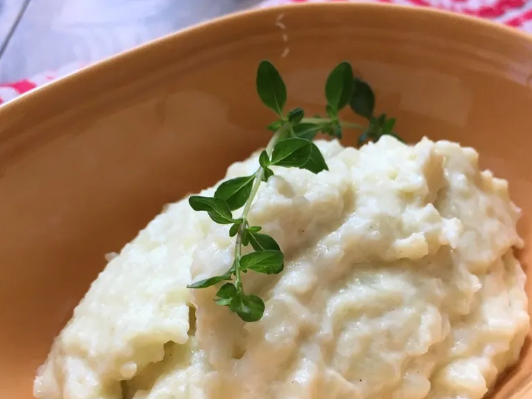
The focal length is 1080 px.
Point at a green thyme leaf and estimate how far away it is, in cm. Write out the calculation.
Location: (271, 87)
Opposite edges: (262, 60), (280, 115)
Size in the image = √((280 - 262)² + (115 - 60)²) = 58 px
Physical size ≈ 1.5 cm
Depth = focal length · physical size / size in the image = 1080 · 1.5 / 58 = 27.9 cm
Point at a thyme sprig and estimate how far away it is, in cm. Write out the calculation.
Location: (282, 156)
Opposite edges: (215, 300), (345, 62)
Size in the image = √((345 - 215)² + (300 - 62)²) = 271 px
Physical size ≈ 6.3 cm
Depth = focal length · physical size / size in the image = 1080 · 6.3 / 271 = 25.1 cm
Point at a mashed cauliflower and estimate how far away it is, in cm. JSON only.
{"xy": [316, 342], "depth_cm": 23.9}
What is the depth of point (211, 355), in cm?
23.7
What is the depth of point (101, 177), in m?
0.294
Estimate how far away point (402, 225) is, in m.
0.256
